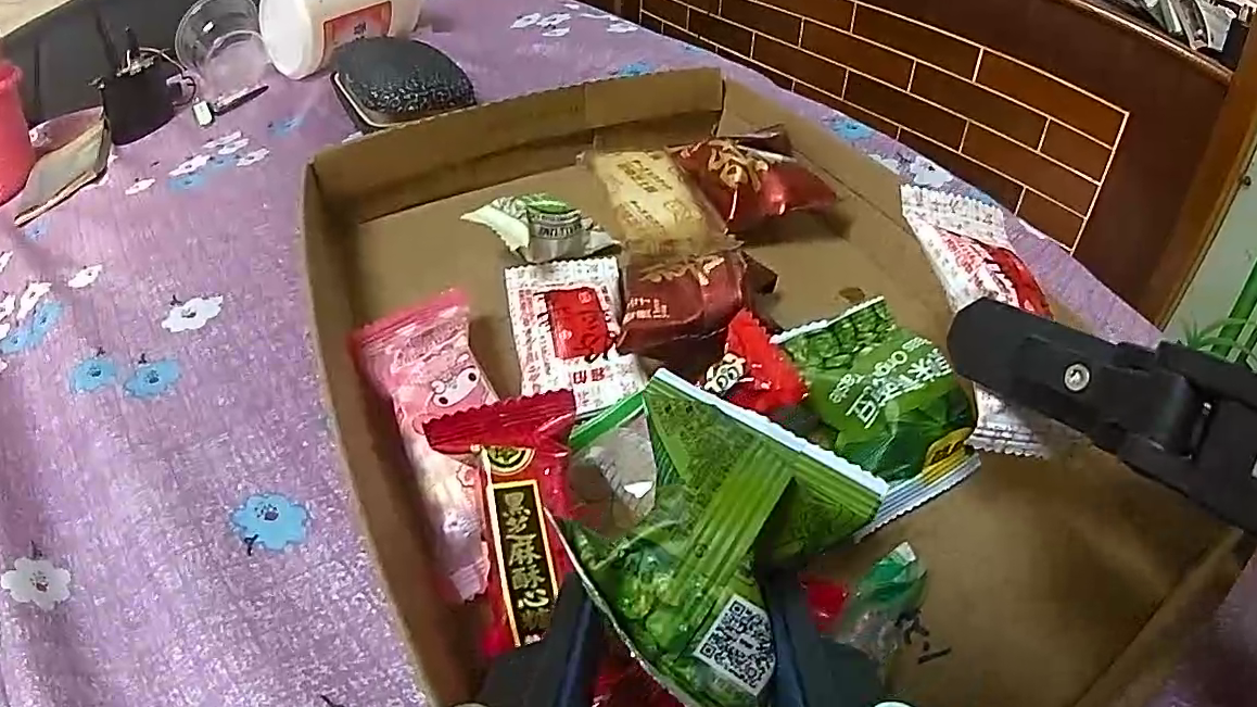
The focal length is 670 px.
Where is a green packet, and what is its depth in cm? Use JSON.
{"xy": [893, 408], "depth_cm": 16.1}
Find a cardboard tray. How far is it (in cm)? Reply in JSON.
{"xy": [1068, 576], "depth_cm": 16.3}
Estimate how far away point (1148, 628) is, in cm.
14.3
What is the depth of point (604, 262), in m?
0.233
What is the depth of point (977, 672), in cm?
14.4
